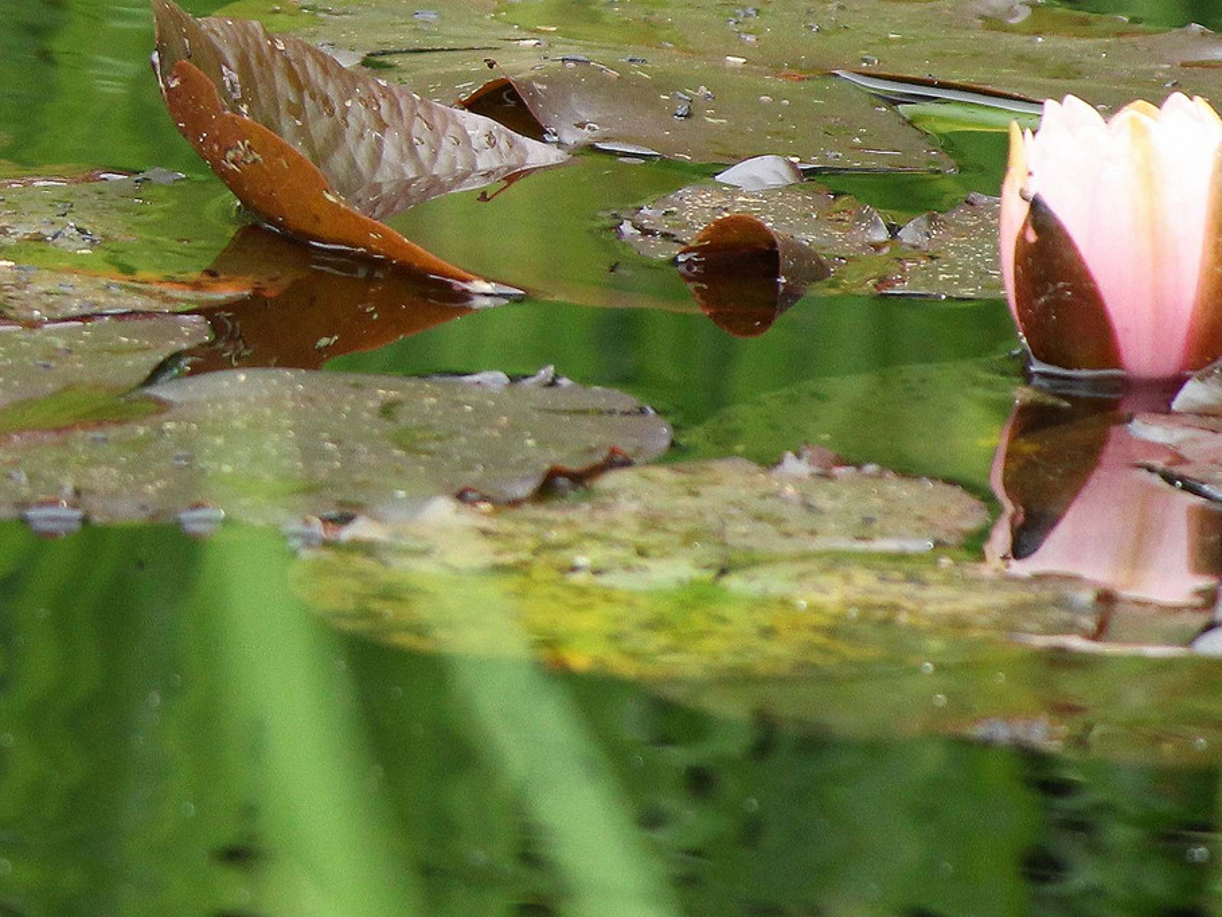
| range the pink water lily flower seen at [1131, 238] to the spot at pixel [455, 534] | 17.1 centimeters. |
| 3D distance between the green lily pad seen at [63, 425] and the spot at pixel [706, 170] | 23.9 centimeters. |
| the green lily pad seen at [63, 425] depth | 69.7 centimeters. |
